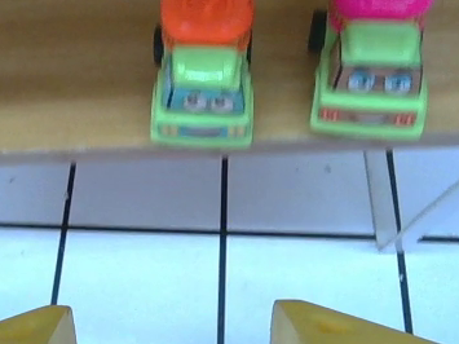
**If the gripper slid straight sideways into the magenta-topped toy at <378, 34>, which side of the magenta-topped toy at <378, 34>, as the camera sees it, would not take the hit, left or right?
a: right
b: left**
a

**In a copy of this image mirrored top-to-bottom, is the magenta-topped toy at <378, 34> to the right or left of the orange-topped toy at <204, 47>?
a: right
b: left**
a

